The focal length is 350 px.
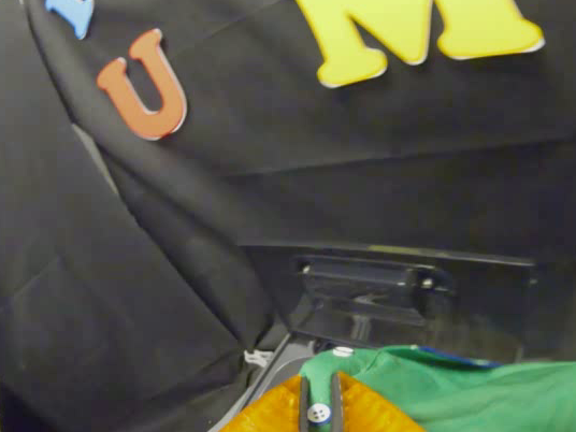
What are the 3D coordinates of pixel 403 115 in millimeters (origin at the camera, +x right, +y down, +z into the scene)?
(196, -205, 558)

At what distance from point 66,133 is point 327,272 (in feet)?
3.45

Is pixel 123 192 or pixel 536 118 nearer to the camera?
pixel 536 118

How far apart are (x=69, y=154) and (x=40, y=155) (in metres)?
0.11

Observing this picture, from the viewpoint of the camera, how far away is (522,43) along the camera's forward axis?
1.196ft

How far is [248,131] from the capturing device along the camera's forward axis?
735mm

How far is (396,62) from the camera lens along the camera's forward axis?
498 millimetres

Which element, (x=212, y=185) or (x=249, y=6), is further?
(x=212, y=185)

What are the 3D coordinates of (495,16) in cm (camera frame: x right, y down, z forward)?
(29.2, -35.3, 35.7)

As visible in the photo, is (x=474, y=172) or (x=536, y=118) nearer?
(x=536, y=118)

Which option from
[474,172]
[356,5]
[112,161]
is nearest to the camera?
[356,5]

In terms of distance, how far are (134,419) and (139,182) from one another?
1097mm

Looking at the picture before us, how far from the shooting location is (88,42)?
2.471 feet

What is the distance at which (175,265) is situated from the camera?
1.15 meters

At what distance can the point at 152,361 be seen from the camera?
1111 millimetres

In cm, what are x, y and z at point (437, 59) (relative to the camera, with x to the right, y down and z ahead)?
(22.8, -29.2, 46.0)

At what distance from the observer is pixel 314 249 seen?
40.6 cm

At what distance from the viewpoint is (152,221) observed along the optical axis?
43.23 inches

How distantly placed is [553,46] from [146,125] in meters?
0.94

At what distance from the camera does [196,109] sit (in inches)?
29.81

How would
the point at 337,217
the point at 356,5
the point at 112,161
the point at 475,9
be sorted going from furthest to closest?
the point at 112,161
the point at 337,217
the point at 356,5
the point at 475,9

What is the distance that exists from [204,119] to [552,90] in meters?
0.71

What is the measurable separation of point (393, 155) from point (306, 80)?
0.23 meters
